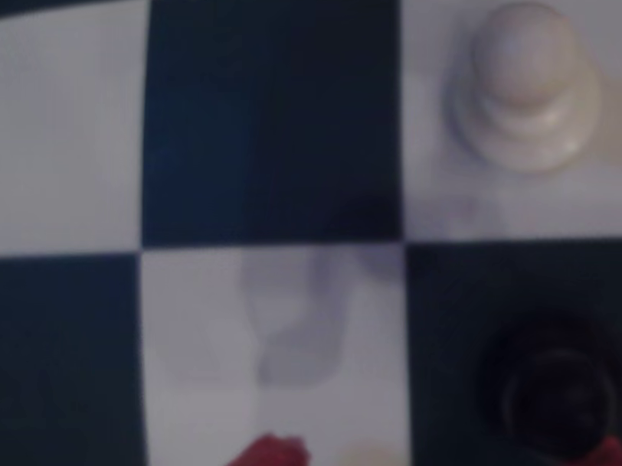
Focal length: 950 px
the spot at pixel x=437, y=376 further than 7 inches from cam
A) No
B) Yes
A
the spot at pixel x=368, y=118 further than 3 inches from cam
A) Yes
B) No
A
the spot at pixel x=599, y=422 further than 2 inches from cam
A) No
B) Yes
B
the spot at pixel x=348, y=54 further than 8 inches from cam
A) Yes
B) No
B
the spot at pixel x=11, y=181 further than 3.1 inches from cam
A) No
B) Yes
B
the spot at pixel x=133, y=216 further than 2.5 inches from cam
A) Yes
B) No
A
